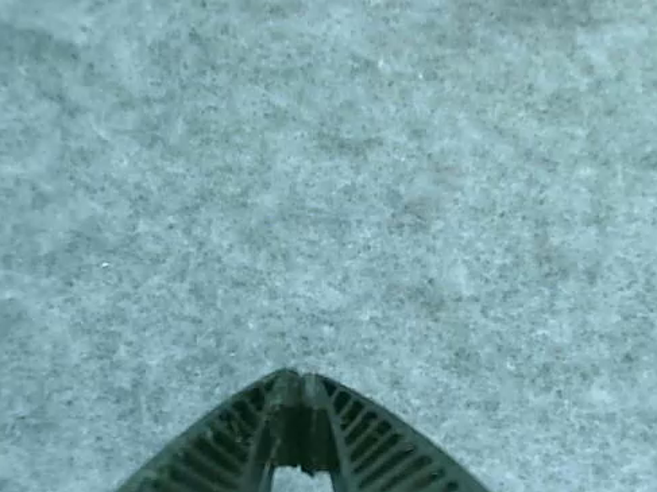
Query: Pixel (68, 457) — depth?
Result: Around 13.2 cm.
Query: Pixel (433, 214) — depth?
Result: Around 15.4 cm.
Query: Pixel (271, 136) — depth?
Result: Around 15.8 cm.
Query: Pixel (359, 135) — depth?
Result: Around 15.8 cm.
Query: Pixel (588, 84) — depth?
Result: Around 16.4 cm.
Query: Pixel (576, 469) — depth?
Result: Around 14.0 cm.
